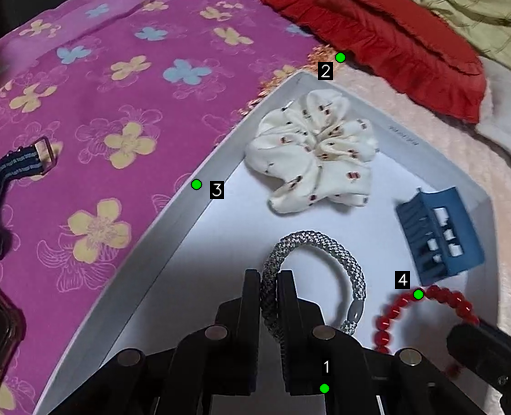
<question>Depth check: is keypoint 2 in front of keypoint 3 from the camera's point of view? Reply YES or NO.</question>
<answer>NO</answer>
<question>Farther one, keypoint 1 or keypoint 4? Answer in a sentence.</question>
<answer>Checking keypoint 1 against keypoint 4, the farther from the camera turns out to be keypoint 4.</answer>
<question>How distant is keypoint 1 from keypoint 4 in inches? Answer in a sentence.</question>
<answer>The distance separating keypoint 4 and keypoint 1 is roughly 4.4 inches.</answer>
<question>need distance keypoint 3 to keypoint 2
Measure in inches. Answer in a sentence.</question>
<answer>A straight line from keypoint 3 to keypoint 2 would be 10.5 inches long.</answer>
